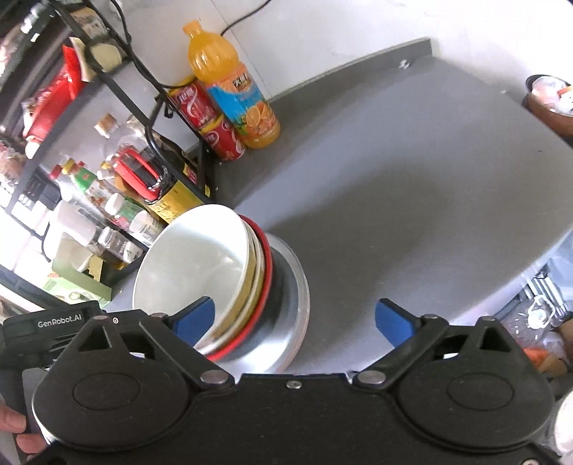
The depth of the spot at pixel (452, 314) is 23.9 cm.
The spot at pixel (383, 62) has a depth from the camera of 48.6 cm.
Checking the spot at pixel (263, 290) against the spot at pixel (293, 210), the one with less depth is the spot at pixel (263, 290).
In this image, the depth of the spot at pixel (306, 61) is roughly 46.9 cm.
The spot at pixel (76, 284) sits 40.8 cm from the camera.
